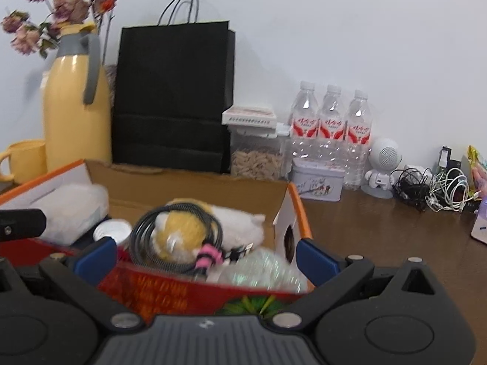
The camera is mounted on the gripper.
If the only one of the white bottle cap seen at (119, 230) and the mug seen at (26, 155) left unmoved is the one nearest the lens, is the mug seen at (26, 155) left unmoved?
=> no
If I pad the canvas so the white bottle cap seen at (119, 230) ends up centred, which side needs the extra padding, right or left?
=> left
